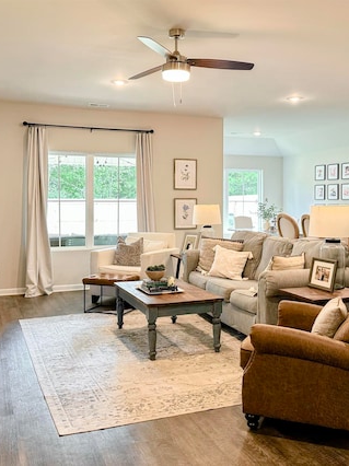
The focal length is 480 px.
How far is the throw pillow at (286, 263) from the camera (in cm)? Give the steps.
Opposite edges: (269, 263), (305, 261)
Real size: about 32.7 cm
Size in pixels = sqrt((305 - 269)^2 + (263 - 261)^2) = 36 px
Distance = focal length * real size / size in pixels = 480 * 32.7 / 36 = 436.0 cm
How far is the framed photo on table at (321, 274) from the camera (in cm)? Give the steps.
Opposite edges: (324, 259), (320, 289)
Real size: about 25.1 cm
Size in pixels = sqrt((324 - 320)^2 + (289 - 259)^2) = 30 px
Distance = focal length * real size / size in pixels = 480 * 25.1 / 30 = 401.6 cm
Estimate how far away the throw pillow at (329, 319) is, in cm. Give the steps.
Opposite edges: (340, 297), (316, 334)
Real size: about 25.5 cm
Size in pixels = sqrt((340 - 316)^2 + (334 - 297)^2) = 44 px
Distance = focal length * real size / size in pixels = 480 * 25.5 / 44 = 278.2 cm
